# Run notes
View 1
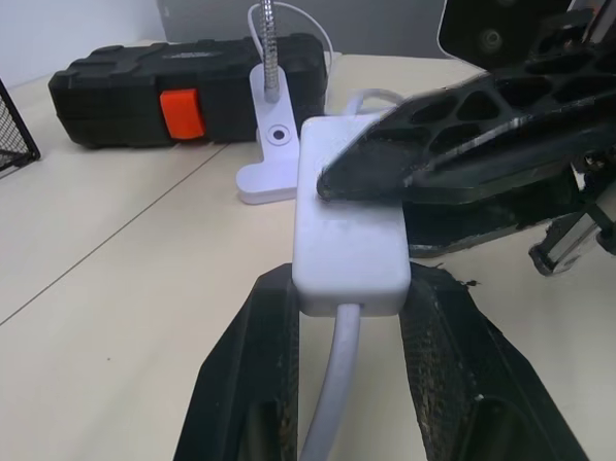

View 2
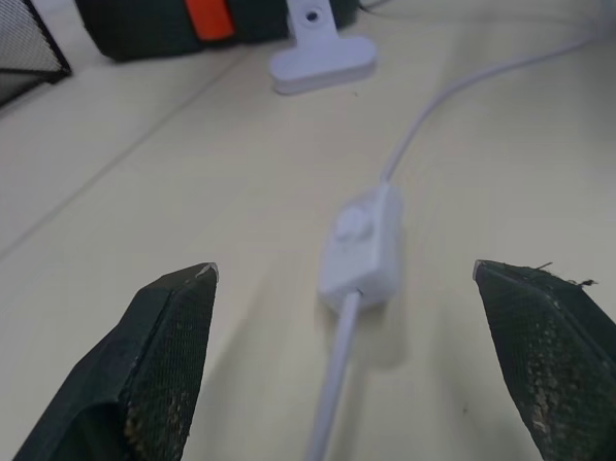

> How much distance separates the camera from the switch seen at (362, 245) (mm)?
130
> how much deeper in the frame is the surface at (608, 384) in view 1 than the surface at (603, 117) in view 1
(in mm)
88
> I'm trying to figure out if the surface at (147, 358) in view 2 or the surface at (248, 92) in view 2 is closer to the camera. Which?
surface at (147, 358) in view 2
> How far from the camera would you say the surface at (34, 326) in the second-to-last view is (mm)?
212
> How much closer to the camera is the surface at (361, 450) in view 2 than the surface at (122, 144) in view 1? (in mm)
262
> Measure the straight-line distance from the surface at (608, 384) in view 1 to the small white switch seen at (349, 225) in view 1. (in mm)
151
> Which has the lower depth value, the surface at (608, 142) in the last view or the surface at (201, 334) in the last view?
surface at (201, 334) in the last view
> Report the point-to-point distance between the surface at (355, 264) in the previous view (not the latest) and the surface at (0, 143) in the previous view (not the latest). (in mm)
409
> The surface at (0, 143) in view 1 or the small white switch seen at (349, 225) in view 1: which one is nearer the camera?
small white switch seen at (349, 225) in view 1
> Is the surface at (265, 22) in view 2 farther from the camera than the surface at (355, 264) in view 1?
yes
